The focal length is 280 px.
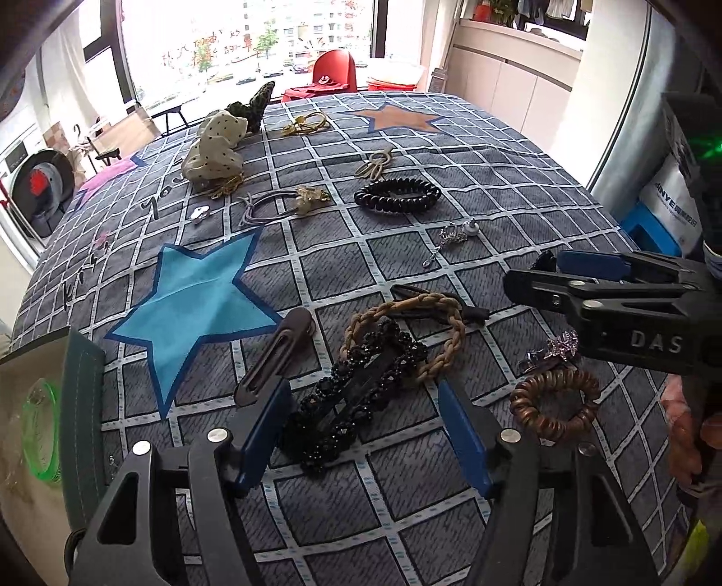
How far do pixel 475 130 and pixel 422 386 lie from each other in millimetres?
359

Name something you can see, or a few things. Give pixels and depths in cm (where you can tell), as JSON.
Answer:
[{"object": "green bangle", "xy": [43, 433]}, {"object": "checked worktop", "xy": [474, 189], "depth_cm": 21.4}, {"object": "brown clip", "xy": [275, 356], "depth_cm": 12.9}, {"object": "brown coil tie", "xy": [555, 401]}, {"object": "braided band", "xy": [442, 343]}, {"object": "black beaded clip", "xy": [357, 397], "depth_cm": 11.5}]

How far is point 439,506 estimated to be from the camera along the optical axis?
9.5cm

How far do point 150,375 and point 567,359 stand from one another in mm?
240

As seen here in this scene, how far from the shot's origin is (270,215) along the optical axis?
0.187m

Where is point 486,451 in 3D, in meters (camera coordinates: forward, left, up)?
(0.064, -0.034, -0.040)

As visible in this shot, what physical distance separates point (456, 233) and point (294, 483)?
178mm

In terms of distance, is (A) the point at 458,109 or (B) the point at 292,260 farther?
(A) the point at 458,109

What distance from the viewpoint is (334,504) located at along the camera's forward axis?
9.5cm

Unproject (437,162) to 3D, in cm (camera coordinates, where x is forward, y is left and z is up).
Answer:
(23.7, -7.1, 14.1)

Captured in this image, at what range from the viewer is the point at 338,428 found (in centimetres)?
10.9

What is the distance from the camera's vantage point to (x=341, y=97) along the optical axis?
0.366m

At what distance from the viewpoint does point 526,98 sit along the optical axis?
96.4cm

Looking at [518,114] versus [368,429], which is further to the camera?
[518,114]

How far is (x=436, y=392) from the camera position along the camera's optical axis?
12.3 centimetres

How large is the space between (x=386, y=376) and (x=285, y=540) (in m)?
0.088

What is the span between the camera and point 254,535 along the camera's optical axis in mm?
84

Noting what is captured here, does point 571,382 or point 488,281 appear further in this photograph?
point 488,281
